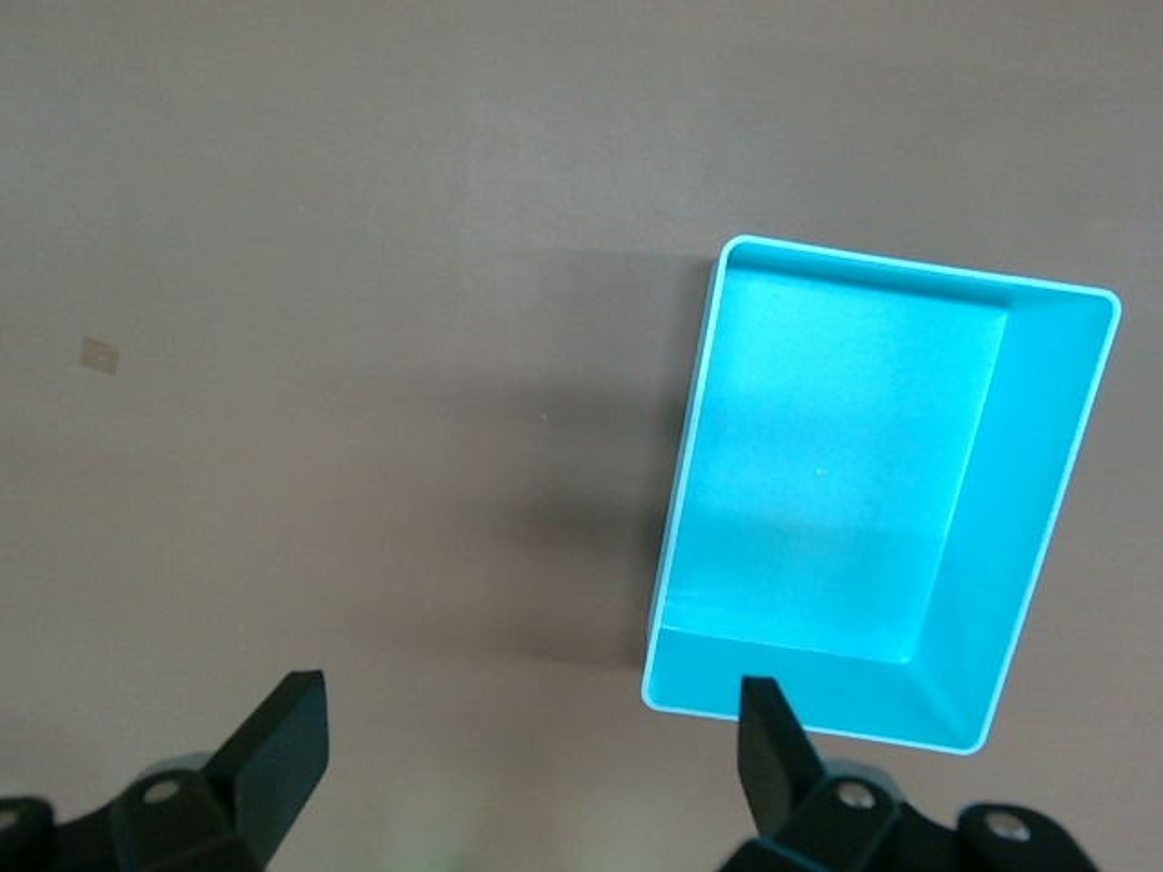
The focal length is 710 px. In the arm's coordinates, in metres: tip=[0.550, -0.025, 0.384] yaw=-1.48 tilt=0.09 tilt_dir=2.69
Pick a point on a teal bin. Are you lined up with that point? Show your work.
Teal bin: pixel (1063, 473)
Going straight down, the gripper lands at: (590, 418)
Offset right in the picture ≈ 0.298 m
Offset up in the picture ≈ -0.018 m
Picture right, in the arm's axes = (cos(yaw), sin(yaw)) = (cos(-1.48), sin(-1.48)) = (0.091, -0.996)
Picture up, in the arm's axes = (-sin(yaw), cos(yaw)) = (0.996, 0.091)
Move = offset right × picture right + offset up × picture up = 0.298 × (0.091, -0.996) + (-0.018) × (0.996, 0.091) = (0.009, -0.298) m
New position = tip + move = (0.550, -0.025) + (0.009, -0.298) = (0.559, -0.323) m
Distance to move = √(0.009² + (-0.298)²) = 0.298 m
Lined up (within 0.02 m)? 0.298 ≥ 0.02, so no
